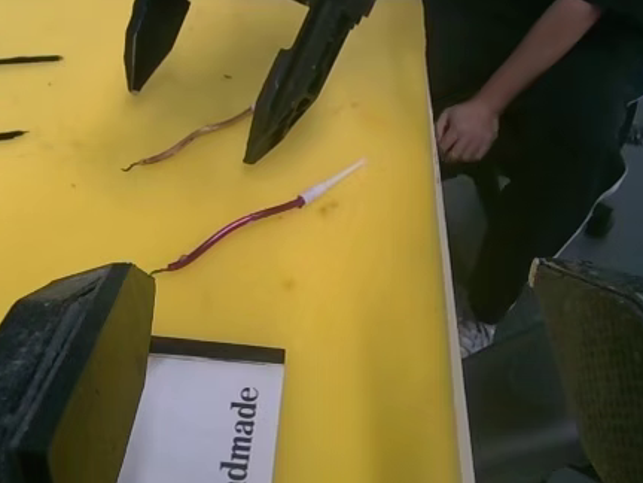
What is the distance between the camera and the spot at pixel (146, 55)? (Unit: centimeters)
27.7 cm
How much distance lies between the spot at pixel (191, 239) and the spot at pixel (289, 373), point to point? (Unit: centimeters)
6.9 cm
Which is closer: the spot at pixel (155, 82), the spot at pixel (387, 424)?
the spot at pixel (387, 424)
Tell me if the spot at pixel (191, 239) is beyond 11 cm from the camera. (yes/no)
yes
Which of these is closer to the viewer: the spot at pixel (289, 373) or the spot at pixel (40, 333)?
the spot at pixel (40, 333)
How far is the spot at pixel (148, 143) from me, looking through this camera? (Unit: centimeters)
26.4 cm
